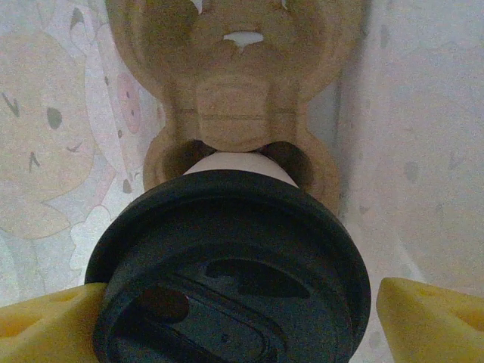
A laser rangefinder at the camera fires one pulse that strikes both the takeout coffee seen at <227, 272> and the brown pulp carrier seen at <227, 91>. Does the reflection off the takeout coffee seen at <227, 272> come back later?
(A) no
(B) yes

A

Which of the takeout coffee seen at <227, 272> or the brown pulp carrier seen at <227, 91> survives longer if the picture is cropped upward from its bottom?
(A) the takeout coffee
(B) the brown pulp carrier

B

